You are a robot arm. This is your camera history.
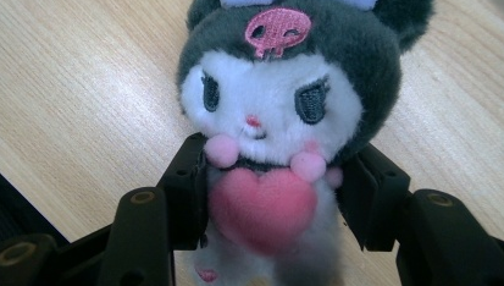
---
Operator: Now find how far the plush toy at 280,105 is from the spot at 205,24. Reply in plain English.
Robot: distance from the spot at 205,24 to the plush toy at 280,105 is roughly 31 millimeters
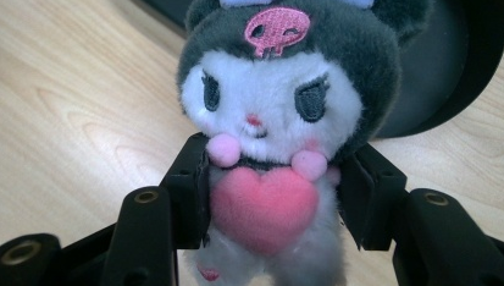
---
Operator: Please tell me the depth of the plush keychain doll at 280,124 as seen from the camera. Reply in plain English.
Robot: The range from the camera to the plush keychain doll at 280,124 is 63 millimeters.
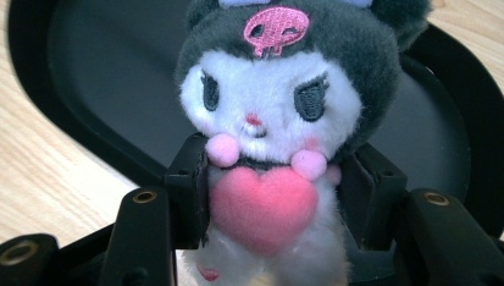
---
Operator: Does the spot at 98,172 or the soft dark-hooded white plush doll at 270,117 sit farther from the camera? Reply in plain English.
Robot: Of the spot at 98,172 and the soft dark-hooded white plush doll at 270,117, the more remote from the camera is the spot at 98,172.
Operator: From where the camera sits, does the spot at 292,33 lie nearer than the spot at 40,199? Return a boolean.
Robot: true
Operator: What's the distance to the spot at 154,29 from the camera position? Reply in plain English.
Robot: From the look of it, the spot at 154,29 is 175 millimeters from the camera.
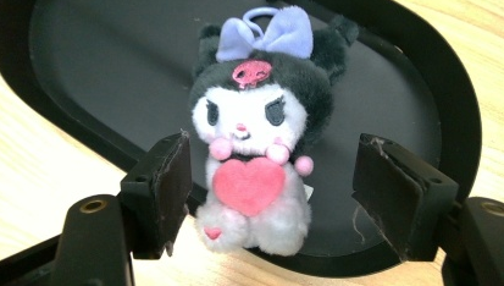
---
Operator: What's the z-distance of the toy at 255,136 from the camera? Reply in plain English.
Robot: Looking through the camera, the toy at 255,136 is about 120 millimeters away.
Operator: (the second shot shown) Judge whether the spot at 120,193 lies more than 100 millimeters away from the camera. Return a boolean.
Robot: true
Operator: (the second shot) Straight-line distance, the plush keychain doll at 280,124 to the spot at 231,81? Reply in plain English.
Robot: Measured in 3D, the distance from the plush keychain doll at 280,124 to the spot at 231,81 is 16 millimeters.
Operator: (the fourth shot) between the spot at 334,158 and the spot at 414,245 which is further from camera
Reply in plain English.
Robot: Out of the spot at 334,158 and the spot at 414,245, the one further from the camera is the spot at 334,158.
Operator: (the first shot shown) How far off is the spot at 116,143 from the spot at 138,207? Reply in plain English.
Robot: The distance from the spot at 138,207 to the spot at 116,143 is 75 millimeters.
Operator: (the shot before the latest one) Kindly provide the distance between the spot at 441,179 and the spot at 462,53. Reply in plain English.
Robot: The direct distance between the spot at 441,179 and the spot at 462,53 works out to 71 millimeters.
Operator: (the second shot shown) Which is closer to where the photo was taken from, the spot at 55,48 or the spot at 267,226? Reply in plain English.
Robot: Comparing the spot at 55,48 with the spot at 267,226, the nearer to the camera is the spot at 267,226.
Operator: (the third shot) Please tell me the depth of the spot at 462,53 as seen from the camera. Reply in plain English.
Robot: The spot at 462,53 is at a depth of 138 millimeters.
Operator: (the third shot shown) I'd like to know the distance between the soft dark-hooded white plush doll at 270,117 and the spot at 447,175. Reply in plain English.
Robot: As the crow flies, the soft dark-hooded white plush doll at 270,117 to the spot at 447,175 is 148 millimeters.
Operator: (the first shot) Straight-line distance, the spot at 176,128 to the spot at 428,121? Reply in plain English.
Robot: Measured in 3D, the distance from the spot at 176,128 to the spot at 428,121 is 116 millimeters.
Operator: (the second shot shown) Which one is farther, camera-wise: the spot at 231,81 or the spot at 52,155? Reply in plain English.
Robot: As for the spot at 231,81 and the spot at 52,155, the farther away is the spot at 52,155.
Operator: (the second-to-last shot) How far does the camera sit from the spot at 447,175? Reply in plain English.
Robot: The range from the camera to the spot at 447,175 is 157 millimeters.
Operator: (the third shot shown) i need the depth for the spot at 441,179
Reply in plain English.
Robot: The spot at 441,179 lies at roughly 158 millimeters from the camera.
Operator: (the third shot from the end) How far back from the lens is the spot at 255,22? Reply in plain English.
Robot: The depth of the spot at 255,22 is 66 millimeters.
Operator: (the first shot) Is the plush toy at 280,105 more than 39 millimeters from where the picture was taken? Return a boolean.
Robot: true
